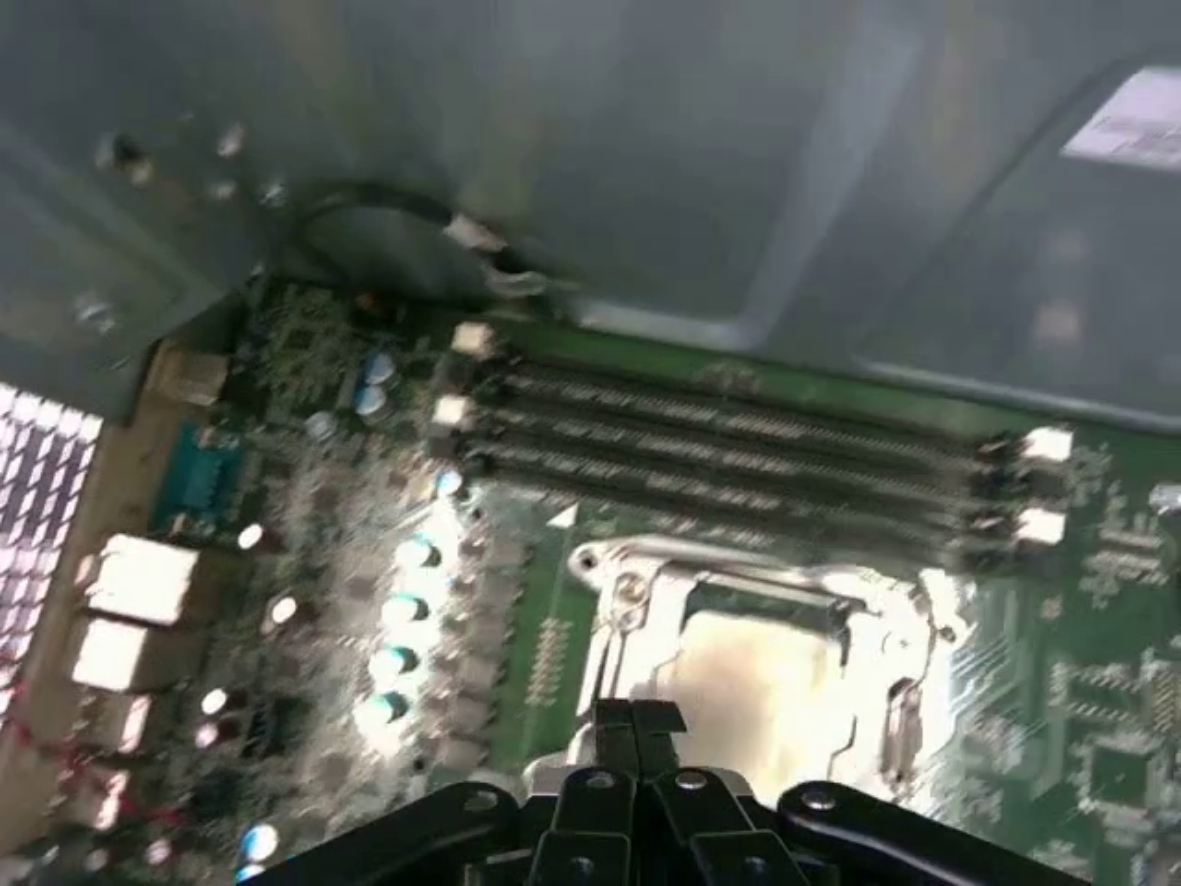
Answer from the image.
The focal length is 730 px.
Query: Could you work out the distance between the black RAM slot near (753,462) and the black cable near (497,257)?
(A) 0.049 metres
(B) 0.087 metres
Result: B
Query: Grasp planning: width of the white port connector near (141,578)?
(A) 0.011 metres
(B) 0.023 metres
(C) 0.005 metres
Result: B
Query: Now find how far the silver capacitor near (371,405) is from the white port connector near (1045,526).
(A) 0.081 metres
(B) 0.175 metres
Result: B
